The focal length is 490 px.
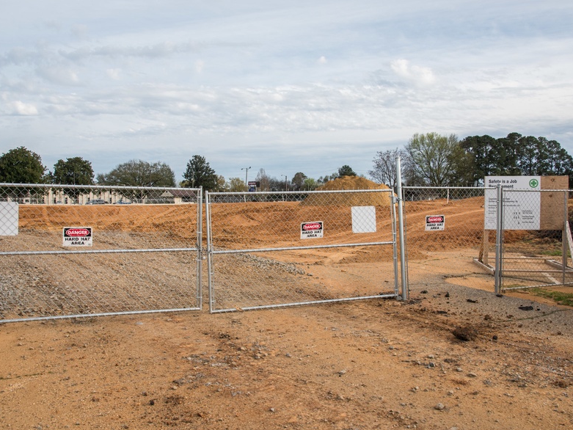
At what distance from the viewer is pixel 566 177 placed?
40.6ft

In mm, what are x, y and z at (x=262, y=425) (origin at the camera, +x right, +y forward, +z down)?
(-201, 4076, 1750)

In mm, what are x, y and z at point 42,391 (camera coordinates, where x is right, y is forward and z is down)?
(-2394, 4829, 1734)

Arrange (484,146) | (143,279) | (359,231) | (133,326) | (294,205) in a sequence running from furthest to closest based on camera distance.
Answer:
(484,146), (294,205), (143,279), (359,231), (133,326)

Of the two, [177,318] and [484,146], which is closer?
[177,318]

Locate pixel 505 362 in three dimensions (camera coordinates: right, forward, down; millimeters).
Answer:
(2537, 5708, 1708)

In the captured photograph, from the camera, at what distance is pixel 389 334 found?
6851mm

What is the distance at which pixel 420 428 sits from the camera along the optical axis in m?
4.05

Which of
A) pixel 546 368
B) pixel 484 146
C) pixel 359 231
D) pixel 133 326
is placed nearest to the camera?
pixel 546 368

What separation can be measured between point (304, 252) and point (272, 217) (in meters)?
15.0

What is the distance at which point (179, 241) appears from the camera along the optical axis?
74.4 feet

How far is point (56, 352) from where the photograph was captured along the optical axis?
602cm

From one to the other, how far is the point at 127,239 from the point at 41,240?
3383 millimetres

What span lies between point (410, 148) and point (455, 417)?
55273 millimetres

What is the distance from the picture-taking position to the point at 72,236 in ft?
23.4

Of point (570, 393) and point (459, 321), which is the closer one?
point (570, 393)

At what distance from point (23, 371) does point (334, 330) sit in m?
3.92

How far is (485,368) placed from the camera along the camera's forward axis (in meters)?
5.48

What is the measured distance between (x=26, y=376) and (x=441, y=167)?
5541 cm

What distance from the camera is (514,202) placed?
1118 centimetres

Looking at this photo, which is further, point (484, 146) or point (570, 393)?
point (484, 146)

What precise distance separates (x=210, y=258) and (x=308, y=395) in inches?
133

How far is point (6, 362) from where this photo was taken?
5.68m
